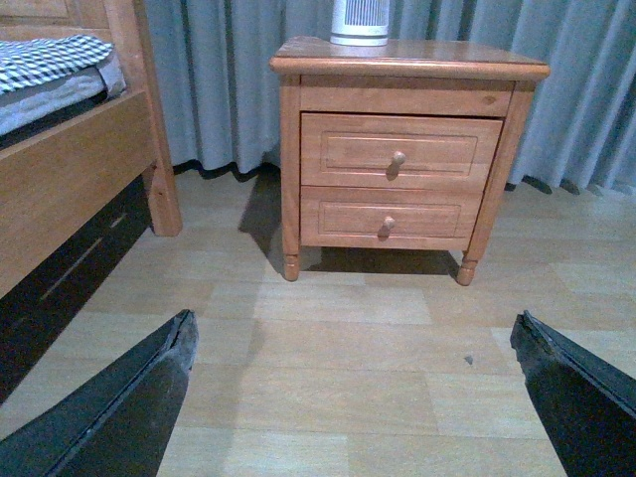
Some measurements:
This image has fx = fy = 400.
Q: Point (398, 319): less than 2000 millimetres from camera? (yes/no)
A: Yes
Q: Point (572, 127): less than 500 millimetres from camera? (yes/no)
A: No
Q: Point (281, 123): less than 1000 millimetres from camera? (yes/no)
A: Yes
Q: Point (261, 374): less than 2000 millimetres from camera? (yes/no)
A: Yes
Q: Point (414, 130): less than 300 millimetres from camera? (yes/no)
A: No
Q: Point (274, 408): less than 1600 millimetres from camera? (yes/no)
A: Yes
Q: From where this photo was taken, how far away is point (160, 237)?
A: 1085 millimetres
Q: So how far is point (414, 130) from point (281, 123)?
A: 244 millimetres
